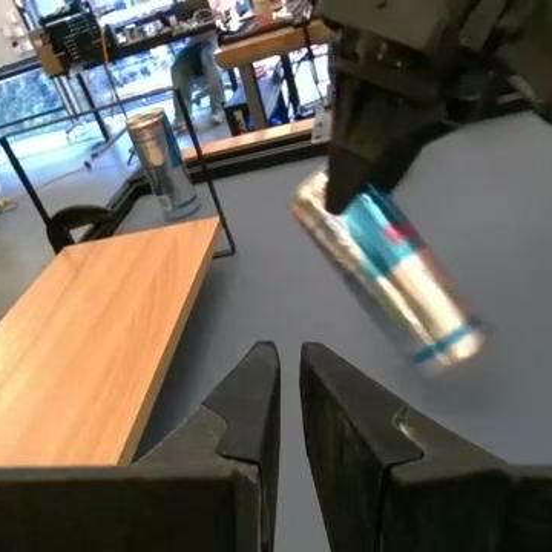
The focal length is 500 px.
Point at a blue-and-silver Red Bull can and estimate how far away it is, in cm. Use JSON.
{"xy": [368, 238], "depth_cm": 27.3}
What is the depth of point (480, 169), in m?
0.537
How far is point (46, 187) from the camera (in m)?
3.657
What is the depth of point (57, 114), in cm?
404.7
